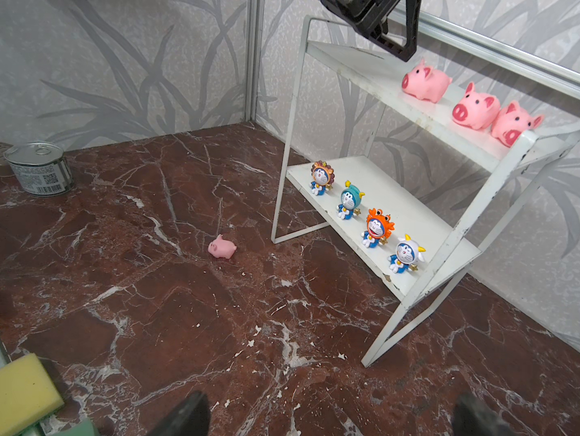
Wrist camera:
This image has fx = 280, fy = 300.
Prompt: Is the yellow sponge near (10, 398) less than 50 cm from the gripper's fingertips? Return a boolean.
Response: true

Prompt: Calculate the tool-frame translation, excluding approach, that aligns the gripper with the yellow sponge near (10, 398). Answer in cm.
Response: The gripper should go 33.1 cm left and 17.5 cm down.

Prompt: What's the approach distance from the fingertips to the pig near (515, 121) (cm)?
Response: Looks like 20.3 cm.

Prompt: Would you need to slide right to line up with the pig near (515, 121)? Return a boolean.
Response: true

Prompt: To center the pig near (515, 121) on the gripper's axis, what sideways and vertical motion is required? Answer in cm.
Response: The in-plane displacement from the gripper axis to the pig near (515, 121) amounts to 17.1 cm right and 7.0 cm up.

